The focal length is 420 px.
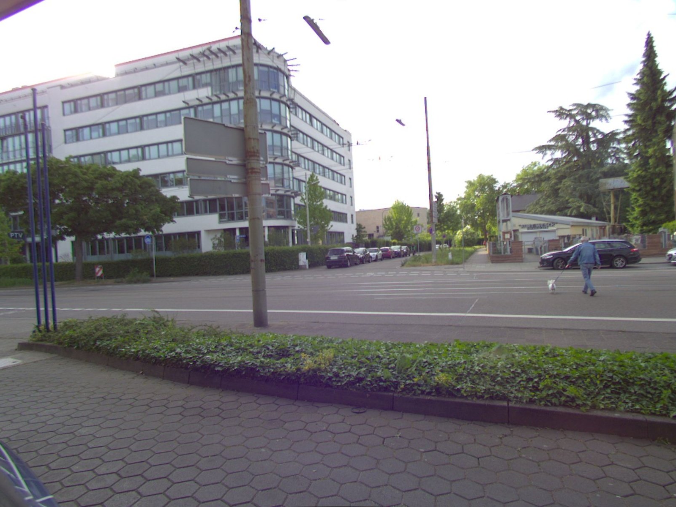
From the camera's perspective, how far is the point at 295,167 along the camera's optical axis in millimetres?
51705

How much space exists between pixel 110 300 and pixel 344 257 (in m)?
18.1

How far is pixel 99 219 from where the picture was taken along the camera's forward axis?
2987 centimetres

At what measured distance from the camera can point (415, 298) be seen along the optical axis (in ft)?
43.7

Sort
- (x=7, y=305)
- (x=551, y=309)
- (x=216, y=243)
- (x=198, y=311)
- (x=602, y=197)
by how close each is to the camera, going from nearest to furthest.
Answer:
(x=551, y=309) < (x=198, y=311) < (x=7, y=305) < (x=216, y=243) < (x=602, y=197)

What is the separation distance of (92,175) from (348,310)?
89.7 feet

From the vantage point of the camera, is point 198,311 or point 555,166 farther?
point 555,166

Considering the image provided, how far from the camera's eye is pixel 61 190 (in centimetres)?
3328

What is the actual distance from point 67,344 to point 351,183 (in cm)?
6863

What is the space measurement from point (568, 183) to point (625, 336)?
2783 inches

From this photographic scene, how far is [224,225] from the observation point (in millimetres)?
41936

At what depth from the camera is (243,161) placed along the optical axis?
372 inches

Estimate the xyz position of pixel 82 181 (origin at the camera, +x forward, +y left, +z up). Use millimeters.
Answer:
(30360, 18265, 5041)

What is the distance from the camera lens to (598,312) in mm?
9396

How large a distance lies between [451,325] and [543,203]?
73460mm

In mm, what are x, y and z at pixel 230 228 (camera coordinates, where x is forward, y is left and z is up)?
(41701, 10562, 2379)

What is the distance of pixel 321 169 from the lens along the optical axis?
200 ft

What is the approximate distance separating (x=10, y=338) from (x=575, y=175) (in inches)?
3091

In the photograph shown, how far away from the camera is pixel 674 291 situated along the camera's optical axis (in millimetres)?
11825

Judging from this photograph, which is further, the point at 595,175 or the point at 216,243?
the point at 595,175

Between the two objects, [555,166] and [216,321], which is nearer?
[216,321]

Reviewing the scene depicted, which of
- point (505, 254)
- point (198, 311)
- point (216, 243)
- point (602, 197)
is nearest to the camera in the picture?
point (198, 311)

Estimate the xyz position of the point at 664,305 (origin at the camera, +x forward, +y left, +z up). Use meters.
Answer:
(9.81, -7.68, -1.19)
